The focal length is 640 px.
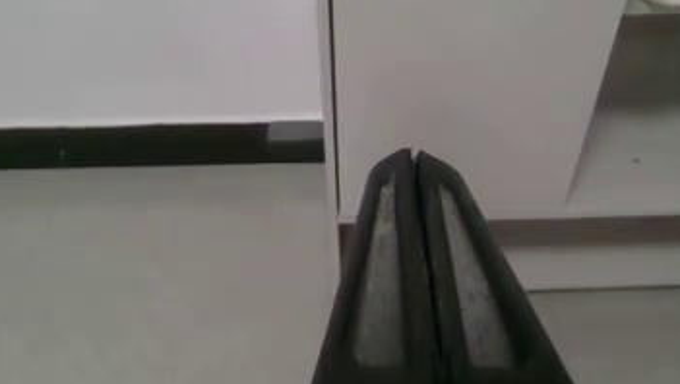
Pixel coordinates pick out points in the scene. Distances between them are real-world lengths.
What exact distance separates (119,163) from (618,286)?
76.4cm

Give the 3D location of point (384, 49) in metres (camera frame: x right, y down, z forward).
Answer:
(0.040, -0.128, 0.575)

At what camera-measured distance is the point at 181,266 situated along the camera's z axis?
2.924 ft

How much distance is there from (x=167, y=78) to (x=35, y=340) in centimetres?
39.7

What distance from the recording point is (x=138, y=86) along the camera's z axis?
94.6cm

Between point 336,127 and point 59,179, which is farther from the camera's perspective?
point 59,179

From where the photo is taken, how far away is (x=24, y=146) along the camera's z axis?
3.276 feet

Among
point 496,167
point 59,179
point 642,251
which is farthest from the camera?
point 59,179

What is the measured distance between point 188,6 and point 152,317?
1.360ft

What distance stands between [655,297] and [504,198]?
0.996 ft

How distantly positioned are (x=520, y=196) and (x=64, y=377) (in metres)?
0.583

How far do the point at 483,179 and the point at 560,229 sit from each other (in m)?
0.241

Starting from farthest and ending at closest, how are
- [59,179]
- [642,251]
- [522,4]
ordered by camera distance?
[59,179] > [642,251] > [522,4]

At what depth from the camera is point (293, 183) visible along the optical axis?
0.999 meters

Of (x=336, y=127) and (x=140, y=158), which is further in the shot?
(x=140, y=158)

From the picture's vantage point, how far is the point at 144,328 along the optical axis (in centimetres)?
82.3

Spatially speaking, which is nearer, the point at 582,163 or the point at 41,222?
the point at 582,163

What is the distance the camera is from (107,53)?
2.990 feet

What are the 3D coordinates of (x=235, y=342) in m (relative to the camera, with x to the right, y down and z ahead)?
(-0.132, 0.190, 0.806)

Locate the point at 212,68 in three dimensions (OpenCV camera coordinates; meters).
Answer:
(-0.185, -0.177, 0.930)

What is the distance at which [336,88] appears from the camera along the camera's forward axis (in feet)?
1.948

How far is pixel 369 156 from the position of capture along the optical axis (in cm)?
65.3

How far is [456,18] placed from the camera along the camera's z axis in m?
0.559
